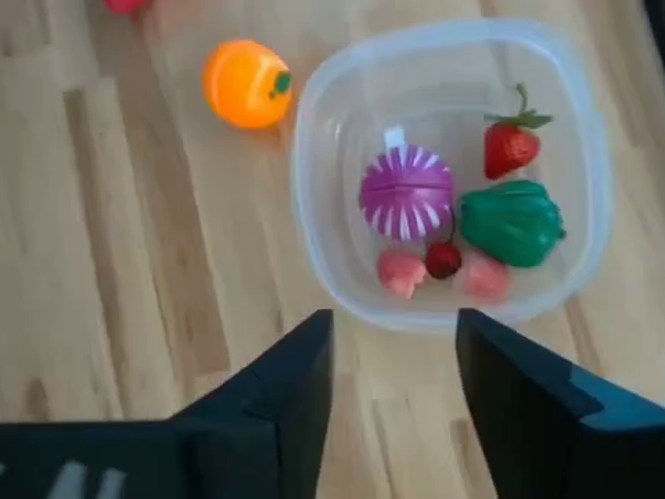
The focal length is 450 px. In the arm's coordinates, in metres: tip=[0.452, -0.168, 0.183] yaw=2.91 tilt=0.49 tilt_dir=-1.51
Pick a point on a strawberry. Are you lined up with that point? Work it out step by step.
Strawberry: at (510, 143)
Going straight down, the gripper lands at: (421, 313)
Error right in the image ≈ 0.051 m
Error up in the image ≈ 0.096 m
Image right, in the arm's axes = (cos(yaw), sin(yaw)) = (cos(2.91), sin(2.91)) = (-0.973, 0.230)
Image up, in the arm's axes = (-sin(yaw), cos(yaw)) = (-0.230, -0.973)
Move = error right × image right + error up × image up = 0.051 × (-0.973, 0.230) + 0.096 × (-0.230, -0.973) = (-0.072, -0.082) m
Goal = tip + move = (0.452, -0.168) + (-0.072, -0.082) = (0.380, -0.250) m
Distance to move = √((-0.072)² + (-0.082)²) = 0.109 m
Lined up (within 0.02 m)? 0.109 ≥ 0.02, so no
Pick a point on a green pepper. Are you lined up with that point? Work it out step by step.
Green pepper: at (513, 222)
Going straight down, the gripper lands at: (421, 313)
Error right in the image ≈ 0.051 m
Error up in the image ≈ 0.051 m
Image right, in the arm's axes = (cos(yaw), sin(yaw)) = (cos(2.91), sin(2.91)) = (-0.973, 0.230)
Image up, in the arm's axes = (-sin(yaw), cos(yaw)) = (-0.230, -0.973)
Move = error right × image right + error up × image up = 0.051 × (-0.973, 0.230) + 0.051 × (-0.230, -0.973) = (-0.061, -0.038) m
Goal = tip + move = (0.452, -0.168) + (-0.061, -0.038) = (0.391, -0.206) m
Distance to move = √((-0.061)² + (-0.038)²) = 0.072 m
Lined up (within 0.02 m)? 0.072 ≥ 0.02, so no
